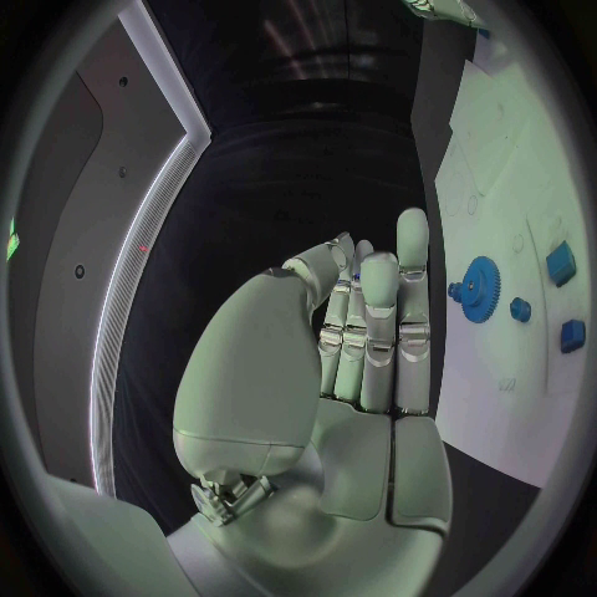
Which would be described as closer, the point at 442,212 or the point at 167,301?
the point at 442,212

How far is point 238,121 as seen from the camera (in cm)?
115.1

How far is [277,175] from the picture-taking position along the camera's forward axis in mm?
852

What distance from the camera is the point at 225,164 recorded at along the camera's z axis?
40.60 inches

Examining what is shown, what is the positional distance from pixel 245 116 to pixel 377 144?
1159 mm

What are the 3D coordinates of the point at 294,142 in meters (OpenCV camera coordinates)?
(-0.042, -0.808, 0.904)

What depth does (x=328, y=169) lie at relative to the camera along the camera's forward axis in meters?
0.78

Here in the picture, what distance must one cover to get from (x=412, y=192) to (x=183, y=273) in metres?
1.28

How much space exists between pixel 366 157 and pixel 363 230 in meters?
0.41

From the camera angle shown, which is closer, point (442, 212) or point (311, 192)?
point (442, 212)

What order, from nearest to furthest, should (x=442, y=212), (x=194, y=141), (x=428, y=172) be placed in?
(x=442, y=212) → (x=428, y=172) → (x=194, y=141)

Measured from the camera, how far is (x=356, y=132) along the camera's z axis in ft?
2.67

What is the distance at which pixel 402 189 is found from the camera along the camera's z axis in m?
0.66

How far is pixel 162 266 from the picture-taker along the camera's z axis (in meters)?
0.93

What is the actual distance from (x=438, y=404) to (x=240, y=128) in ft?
5.89

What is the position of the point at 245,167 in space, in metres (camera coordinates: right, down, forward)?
(-0.364, -0.702, 0.952)

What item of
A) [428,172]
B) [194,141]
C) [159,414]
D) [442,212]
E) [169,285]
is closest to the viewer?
[442,212]

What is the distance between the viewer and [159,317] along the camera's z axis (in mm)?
827

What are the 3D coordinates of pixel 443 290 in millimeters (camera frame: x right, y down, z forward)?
(236, -12, 220)

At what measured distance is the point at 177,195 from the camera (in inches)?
44.36

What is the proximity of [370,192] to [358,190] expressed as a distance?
0.05m

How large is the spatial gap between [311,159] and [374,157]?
0.35m

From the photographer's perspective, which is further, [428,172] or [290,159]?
[290,159]
